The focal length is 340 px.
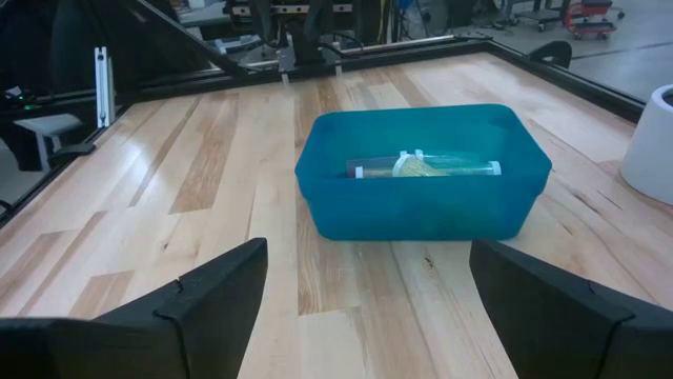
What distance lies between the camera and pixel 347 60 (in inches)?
26.38

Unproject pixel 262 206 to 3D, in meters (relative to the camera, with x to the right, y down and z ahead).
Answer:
(-0.076, 0.016, 0.347)

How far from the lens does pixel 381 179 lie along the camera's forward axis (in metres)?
0.243

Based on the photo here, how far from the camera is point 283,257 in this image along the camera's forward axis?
28.6cm

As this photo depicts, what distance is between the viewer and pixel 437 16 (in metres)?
3.104

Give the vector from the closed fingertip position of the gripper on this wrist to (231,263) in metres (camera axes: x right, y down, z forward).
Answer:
(-0.036, -0.001, -0.025)

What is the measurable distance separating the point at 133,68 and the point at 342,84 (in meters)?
0.411

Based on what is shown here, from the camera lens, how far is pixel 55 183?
1.432 feet

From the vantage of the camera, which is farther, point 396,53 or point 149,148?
point 396,53

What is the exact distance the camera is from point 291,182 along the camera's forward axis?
377 mm

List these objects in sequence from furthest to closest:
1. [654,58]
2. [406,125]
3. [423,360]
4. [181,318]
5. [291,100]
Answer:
[654,58], [291,100], [406,125], [423,360], [181,318]

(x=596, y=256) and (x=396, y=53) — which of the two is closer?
(x=596, y=256)

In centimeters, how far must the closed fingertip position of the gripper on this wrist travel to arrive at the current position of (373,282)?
15.4

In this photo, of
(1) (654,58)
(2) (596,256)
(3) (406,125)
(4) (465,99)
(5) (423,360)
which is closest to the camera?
(5) (423,360)

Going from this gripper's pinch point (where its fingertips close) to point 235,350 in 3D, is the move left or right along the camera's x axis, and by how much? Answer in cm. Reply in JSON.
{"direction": "left", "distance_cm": 3.5}

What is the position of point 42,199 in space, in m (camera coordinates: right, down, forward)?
(-0.356, 0.010, 0.408)

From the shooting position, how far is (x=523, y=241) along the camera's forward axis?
27.0cm

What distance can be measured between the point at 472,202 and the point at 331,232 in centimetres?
11.4

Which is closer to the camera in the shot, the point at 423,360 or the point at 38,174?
the point at 423,360

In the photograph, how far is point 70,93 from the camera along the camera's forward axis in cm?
68.7

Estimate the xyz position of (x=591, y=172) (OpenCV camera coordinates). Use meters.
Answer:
(0.248, -0.019, 0.330)

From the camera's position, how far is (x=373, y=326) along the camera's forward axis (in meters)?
0.225

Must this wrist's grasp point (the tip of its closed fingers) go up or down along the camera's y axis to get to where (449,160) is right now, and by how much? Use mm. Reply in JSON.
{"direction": "up", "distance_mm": 48}

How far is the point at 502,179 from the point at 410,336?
120 millimetres

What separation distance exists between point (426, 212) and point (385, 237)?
44mm

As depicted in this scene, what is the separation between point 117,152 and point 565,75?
0.664 meters
